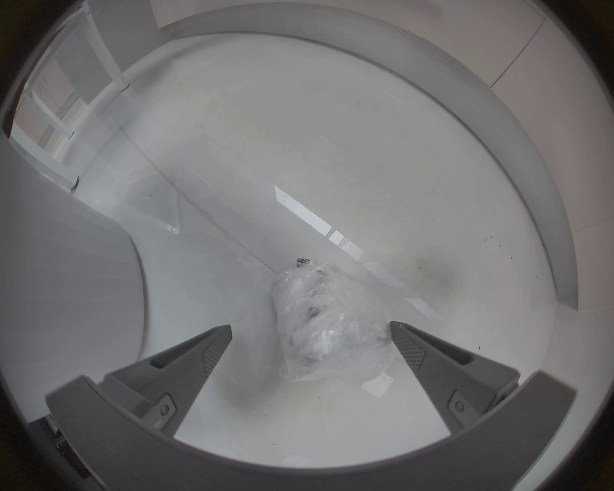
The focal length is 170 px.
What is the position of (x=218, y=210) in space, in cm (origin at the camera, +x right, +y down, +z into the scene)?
(-8.2, -3.3, 14.4)

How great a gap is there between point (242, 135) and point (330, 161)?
10.6cm

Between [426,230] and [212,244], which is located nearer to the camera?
[212,244]

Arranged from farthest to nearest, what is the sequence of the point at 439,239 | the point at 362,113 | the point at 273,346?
the point at 362,113 → the point at 439,239 → the point at 273,346

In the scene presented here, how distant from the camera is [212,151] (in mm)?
156

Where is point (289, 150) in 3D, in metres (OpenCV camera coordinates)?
(-0.018, -0.103, 0.163)

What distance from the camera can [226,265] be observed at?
0.14 metres

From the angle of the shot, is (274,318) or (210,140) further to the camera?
(210,140)

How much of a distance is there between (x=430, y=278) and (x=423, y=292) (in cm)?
1.8

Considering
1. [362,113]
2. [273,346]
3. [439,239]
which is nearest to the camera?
[273,346]

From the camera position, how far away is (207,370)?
63mm

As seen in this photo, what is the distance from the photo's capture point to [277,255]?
14.0cm

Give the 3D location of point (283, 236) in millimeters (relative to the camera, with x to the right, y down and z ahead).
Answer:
(-20, -8, 144)

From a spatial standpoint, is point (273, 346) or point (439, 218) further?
point (439, 218)

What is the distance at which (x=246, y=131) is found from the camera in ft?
0.54

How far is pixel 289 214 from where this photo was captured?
0.487ft

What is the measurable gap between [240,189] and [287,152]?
0.06 m

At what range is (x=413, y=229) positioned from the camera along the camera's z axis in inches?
6.17

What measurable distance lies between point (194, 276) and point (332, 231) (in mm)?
132

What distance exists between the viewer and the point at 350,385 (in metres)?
0.12

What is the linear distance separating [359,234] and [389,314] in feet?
0.26

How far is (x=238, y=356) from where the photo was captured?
120 mm

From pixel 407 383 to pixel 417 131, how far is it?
1.086 feet
